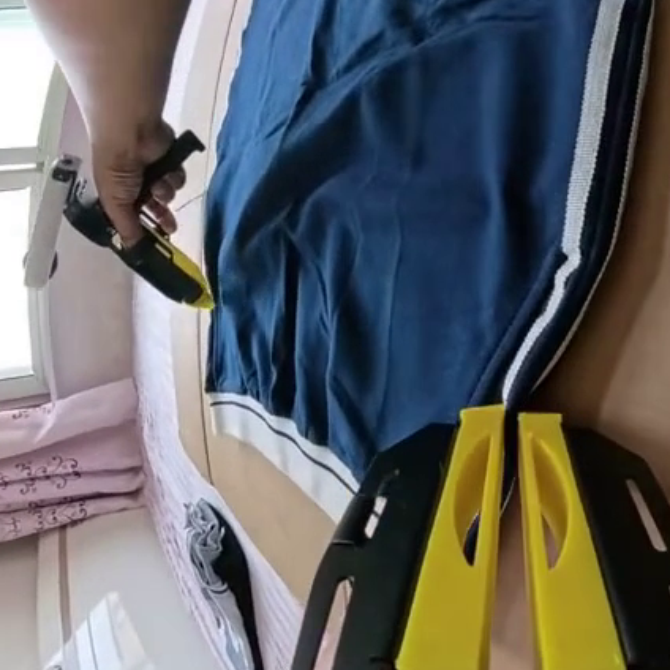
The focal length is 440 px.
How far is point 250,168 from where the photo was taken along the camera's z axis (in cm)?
91.6

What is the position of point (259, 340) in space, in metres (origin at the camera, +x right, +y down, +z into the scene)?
(-0.140, 0.008, 0.847)

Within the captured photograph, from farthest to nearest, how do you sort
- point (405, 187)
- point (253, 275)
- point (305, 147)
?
point (253, 275)
point (305, 147)
point (405, 187)

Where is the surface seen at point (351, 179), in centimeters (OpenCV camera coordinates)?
(1.2, -18.8, 54.1)

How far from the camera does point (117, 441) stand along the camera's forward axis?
362.4 centimetres

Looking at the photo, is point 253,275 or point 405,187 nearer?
point 405,187

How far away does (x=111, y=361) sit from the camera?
3620 millimetres

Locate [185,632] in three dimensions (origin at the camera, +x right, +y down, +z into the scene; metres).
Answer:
(-0.977, 1.571, 2.171)

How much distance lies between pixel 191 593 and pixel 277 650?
1324 millimetres

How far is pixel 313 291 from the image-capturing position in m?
0.621

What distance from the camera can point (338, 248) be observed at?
0.549 meters

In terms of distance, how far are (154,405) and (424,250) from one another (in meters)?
2.608

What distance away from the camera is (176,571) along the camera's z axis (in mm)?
2636

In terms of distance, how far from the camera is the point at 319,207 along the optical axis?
604 millimetres

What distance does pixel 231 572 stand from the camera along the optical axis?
1.351 meters

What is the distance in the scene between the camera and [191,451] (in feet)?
5.629

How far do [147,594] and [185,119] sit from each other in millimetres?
2573

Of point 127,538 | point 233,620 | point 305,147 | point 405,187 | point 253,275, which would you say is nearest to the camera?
point 405,187

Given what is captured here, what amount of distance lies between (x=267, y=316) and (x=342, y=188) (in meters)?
0.317

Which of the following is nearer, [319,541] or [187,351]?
[319,541]

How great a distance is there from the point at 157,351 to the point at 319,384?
2.107 metres

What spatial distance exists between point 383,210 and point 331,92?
239mm
